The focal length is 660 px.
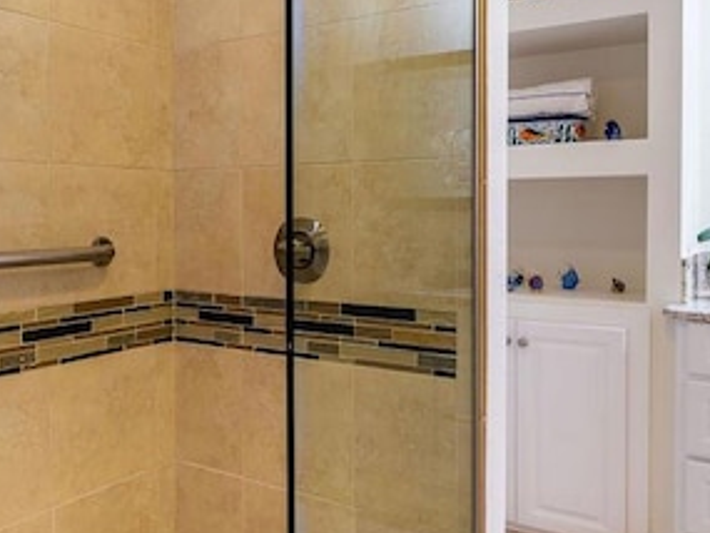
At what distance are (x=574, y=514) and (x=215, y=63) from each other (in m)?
1.82

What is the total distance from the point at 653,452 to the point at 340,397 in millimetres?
1521

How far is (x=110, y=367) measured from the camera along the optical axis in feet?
5.25

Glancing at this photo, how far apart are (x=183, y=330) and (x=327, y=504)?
2.87ft

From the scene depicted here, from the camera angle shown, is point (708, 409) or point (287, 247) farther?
point (708, 409)

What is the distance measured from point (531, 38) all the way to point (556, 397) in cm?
126

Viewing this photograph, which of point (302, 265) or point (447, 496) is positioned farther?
point (447, 496)

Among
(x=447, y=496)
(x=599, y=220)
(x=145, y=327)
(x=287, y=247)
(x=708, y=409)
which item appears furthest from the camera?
(x=599, y=220)

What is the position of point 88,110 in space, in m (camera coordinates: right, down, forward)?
(-0.63, -0.37, 1.49)

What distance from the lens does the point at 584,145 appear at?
2218mm

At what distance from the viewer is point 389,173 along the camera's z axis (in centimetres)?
110

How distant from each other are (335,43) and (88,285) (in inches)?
36.0

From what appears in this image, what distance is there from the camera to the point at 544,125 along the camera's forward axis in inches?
92.9

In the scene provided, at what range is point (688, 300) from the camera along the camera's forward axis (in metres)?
2.19

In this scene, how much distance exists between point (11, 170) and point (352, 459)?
92 centimetres

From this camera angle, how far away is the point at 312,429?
3.19 ft

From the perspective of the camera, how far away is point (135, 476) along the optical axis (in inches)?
66.0

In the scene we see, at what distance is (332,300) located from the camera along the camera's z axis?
104 centimetres

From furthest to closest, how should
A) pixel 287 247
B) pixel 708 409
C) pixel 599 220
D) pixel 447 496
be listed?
pixel 599 220
pixel 708 409
pixel 447 496
pixel 287 247

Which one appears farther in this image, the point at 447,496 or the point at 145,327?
the point at 145,327

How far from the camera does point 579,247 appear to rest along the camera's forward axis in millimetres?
2582

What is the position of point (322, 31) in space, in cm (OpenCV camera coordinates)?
(-5, -34, 93)

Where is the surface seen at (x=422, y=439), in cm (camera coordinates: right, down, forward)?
(12, 31, 123)
